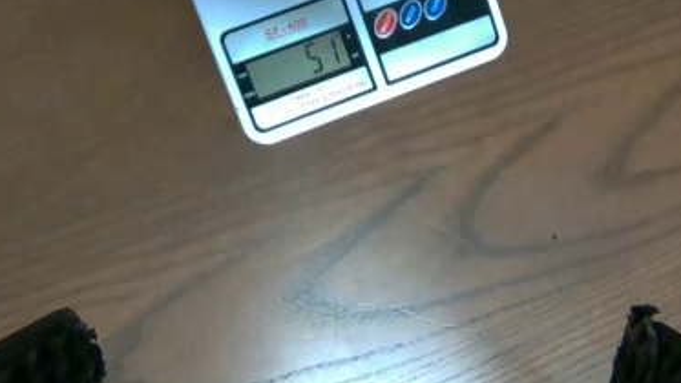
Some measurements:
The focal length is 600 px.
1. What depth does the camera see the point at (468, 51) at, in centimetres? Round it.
Its depth is about 31 centimetres.
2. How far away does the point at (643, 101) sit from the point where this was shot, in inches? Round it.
The point at (643, 101) sits about 13 inches away.
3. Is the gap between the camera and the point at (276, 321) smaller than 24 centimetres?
no
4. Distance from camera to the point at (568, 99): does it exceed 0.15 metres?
yes
